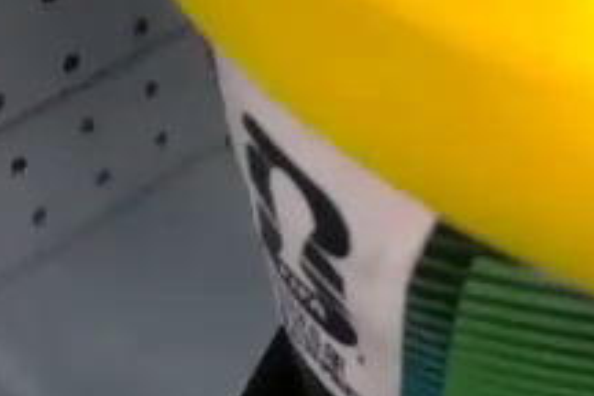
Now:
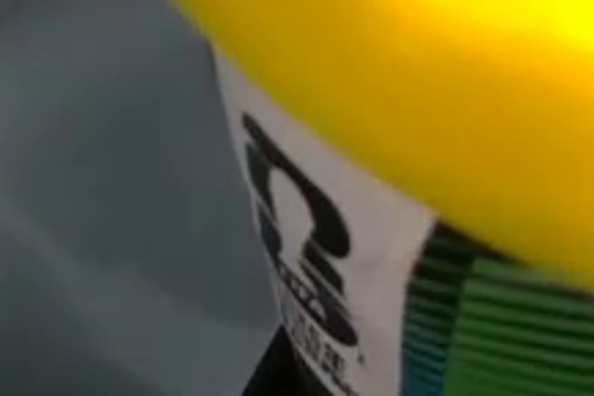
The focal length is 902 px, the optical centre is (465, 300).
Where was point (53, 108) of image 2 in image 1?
[151, 338]
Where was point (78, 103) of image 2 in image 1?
[177, 330]
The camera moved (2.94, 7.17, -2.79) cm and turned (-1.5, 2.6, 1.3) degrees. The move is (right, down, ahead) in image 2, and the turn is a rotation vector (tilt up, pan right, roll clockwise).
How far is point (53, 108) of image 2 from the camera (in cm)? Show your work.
In image 1: (151, 338)
Lens distortion: small
Without the rotation = (151, 338) rotated by (1.5, -2.6, -1.3) degrees = (105, 323)
Parallax in y = 323 − 108 = 215 px
Pixels from centre = 323 − 300 = 23 px
Depth = (focal length × move down − pixels from centre × move ahead) / parallax = (902 × 7.17 − 23 × (-2.79)) / 215 = (6467.34 − (-64.17)) / 215 = 6531.51 / 215 = 30.4 cm
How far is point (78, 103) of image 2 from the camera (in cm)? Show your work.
In image 1: (177, 330)
Lens distortion: small
Without the rotation = (177, 330) rotated by (1.5, -2.6, -1.3) degrees = (132, 314)
Parallax in y = 314 − 103 = 211 px
Pixels from centre = 314 − 300 = 14 px
Depth = (focal length × move down − pixels from centre × move ahead) / parallax = (902 × 7.17 − 14 × (-2.79)) / 211 = (6467.34 − (-39.06)) / 211 = 6506.4 / 211 = 30.8 cm
